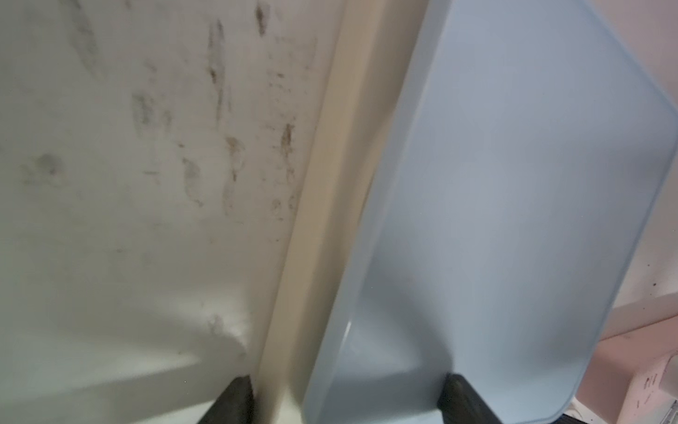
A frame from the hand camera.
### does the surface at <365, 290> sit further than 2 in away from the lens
Yes.

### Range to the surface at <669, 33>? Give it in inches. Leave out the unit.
6.2

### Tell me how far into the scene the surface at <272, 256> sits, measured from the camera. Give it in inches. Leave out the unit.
3.7

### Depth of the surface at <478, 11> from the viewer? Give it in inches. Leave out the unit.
2.6

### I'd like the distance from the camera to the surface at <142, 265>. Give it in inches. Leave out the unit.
3.1

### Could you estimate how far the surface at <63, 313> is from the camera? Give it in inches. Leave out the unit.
3.0

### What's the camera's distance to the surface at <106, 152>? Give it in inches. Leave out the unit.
2.8

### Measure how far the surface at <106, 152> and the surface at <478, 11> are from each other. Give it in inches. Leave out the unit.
3.4

